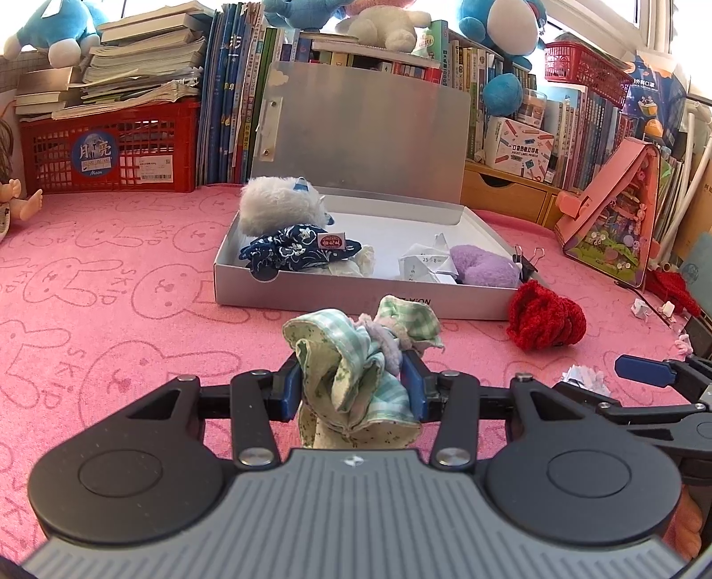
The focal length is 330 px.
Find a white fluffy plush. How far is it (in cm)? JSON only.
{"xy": [270, 204], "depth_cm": 26.2}
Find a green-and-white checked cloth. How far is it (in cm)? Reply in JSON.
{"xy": [354, 405], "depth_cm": 11.8}
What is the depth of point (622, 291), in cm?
41.1
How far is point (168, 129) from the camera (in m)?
0.392
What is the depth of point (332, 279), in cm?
23.5
